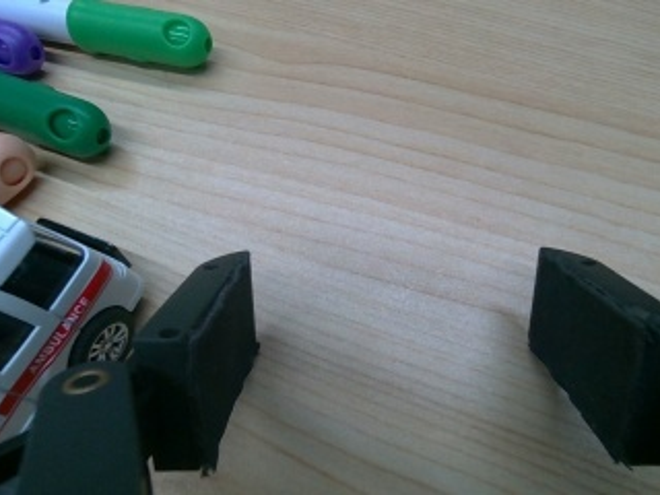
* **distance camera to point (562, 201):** 5 inches
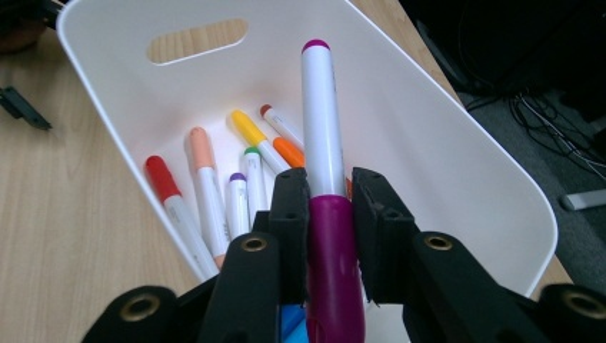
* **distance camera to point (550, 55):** 54 inches
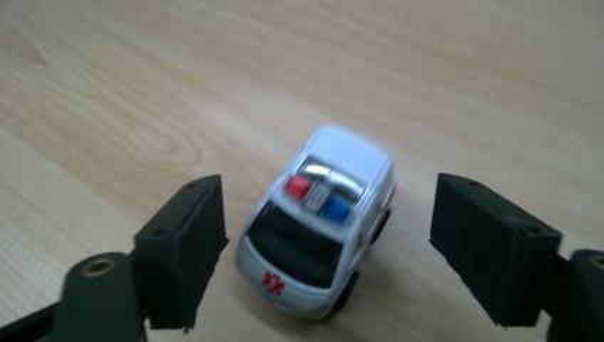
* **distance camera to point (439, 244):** 4 inches
